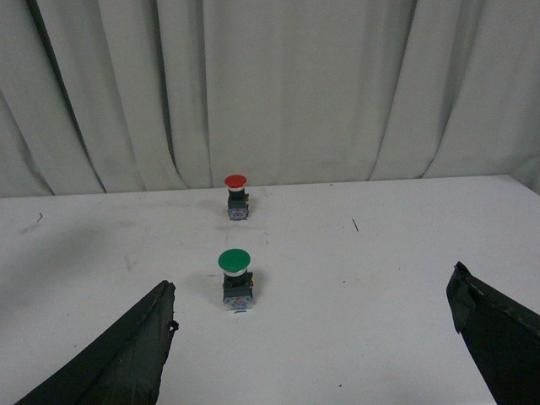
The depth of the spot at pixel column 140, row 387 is 84mm.
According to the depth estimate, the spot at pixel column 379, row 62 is 582mm from the camera.
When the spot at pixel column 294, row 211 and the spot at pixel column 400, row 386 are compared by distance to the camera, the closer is the spot at pixel column 400, row 386.
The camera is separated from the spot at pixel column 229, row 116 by 608mm.
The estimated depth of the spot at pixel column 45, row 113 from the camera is 597mm.
